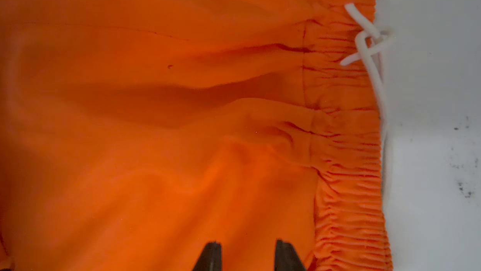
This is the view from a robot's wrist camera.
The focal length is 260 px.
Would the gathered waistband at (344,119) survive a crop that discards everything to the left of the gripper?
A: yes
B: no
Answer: A
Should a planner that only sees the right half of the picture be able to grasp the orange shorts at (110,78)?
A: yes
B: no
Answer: B
